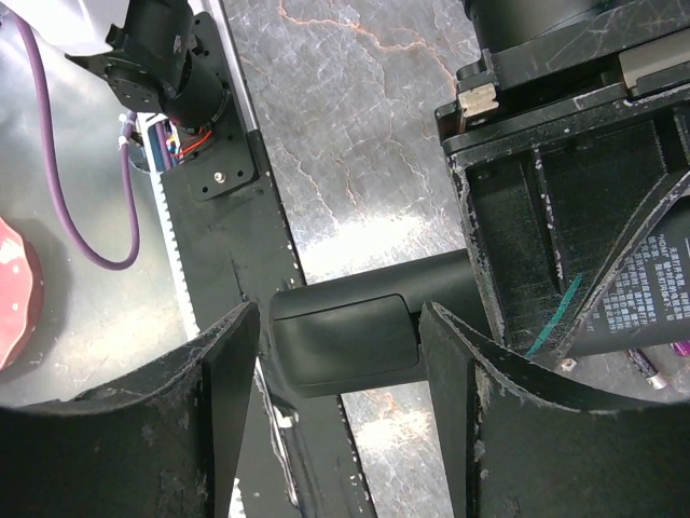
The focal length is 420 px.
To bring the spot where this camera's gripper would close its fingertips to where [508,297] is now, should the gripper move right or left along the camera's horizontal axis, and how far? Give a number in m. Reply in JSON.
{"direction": "right", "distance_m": 0.057}

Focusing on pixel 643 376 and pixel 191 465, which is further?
pixel 643 376

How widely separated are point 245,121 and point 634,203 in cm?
36.5

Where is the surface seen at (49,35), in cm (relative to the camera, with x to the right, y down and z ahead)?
(-19.0, -14.5, 26.9)

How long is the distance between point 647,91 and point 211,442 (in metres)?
0.140

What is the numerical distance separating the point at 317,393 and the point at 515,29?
0.148 metres

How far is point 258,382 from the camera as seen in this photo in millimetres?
377

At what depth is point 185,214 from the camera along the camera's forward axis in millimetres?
420

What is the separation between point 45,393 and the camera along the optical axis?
448mm

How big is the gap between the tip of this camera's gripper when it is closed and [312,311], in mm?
20

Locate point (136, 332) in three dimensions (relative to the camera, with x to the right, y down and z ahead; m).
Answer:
(-0.210, 0.074, 0.425)

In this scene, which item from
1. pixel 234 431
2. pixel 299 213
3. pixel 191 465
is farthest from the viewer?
pixel 299 213

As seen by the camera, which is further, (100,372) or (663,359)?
(100,372)

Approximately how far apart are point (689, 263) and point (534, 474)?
0.111 meters

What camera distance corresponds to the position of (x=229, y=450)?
0.107m

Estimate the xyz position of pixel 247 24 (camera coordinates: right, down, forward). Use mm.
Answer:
(-99, -244, 433)

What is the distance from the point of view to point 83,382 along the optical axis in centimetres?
43.6

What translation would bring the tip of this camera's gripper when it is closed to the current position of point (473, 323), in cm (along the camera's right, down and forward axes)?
(4.9, 0.4, 0.1)

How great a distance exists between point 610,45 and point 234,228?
1.132ft

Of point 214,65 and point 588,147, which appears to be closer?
point 588,147

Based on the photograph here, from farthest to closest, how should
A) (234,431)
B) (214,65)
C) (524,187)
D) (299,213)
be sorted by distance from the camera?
(214,65)
(299,213)
(524,187)
(234,431)

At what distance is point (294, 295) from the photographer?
175 mm

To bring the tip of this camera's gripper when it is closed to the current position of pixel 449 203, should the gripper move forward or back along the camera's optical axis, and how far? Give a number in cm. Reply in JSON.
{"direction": "forward", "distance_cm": 20.5}

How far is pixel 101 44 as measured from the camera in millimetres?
280

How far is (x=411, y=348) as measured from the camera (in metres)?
0.155

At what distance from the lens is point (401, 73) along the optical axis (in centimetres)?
38.0

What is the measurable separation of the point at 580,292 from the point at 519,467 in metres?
0.086
